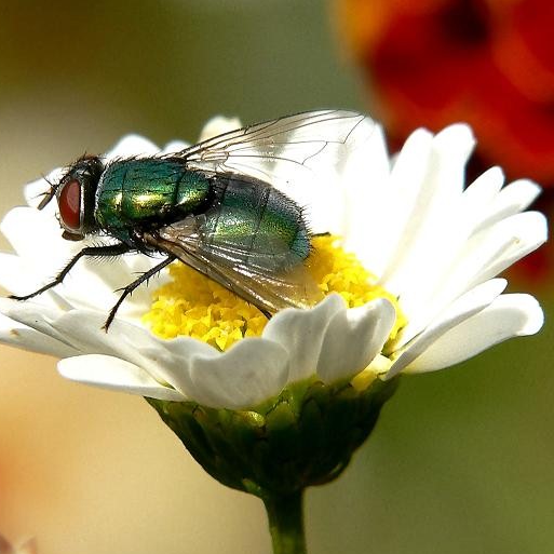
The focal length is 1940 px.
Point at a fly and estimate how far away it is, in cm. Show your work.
Location: (213, 207)
Endpoints: (64, 233), (365, 139)
Apparent span = sqrt((365 - 64)**2 + (233 - 139)**2) = 315 px
Actual span ~ 1.2 cm
Depth = focal length * actual span / apparent span = 1940 * 1.2 / 315 = 7.4 cm
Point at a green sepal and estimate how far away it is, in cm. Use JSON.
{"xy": [279, 434], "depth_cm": 6.6}
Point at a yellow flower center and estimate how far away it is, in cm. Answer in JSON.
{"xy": [242, 316], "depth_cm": 7.0}
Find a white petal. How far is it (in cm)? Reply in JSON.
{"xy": [424, 203], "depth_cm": 7.4}
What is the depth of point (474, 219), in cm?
6.9
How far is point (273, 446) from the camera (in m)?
0.07
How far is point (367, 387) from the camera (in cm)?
6.7
